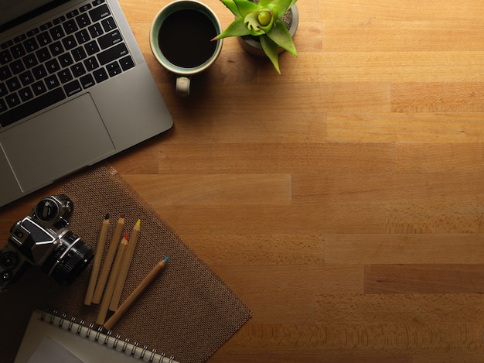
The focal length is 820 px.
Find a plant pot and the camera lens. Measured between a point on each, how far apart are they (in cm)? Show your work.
Plant pot: pixel (255, 42), depth ≈ 104.4 cm
Camera lens: pixel (68, 258), depth ≈ 107.0 cm
Difference in the image plane ≈ 37.1 cm
Depth difference = 107.0 - 104.4 = 2.6 cm
Distance = √(difference in the image plane² + depth difference²) = √(37.1² + 2.6²) = 37.2 cm
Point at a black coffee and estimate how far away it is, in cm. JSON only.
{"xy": [187, 38], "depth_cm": 106.3}
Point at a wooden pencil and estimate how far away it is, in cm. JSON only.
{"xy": [125, 267], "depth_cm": 111.6}
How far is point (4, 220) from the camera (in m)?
1.106
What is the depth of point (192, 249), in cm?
111.5
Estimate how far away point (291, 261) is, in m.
1.112
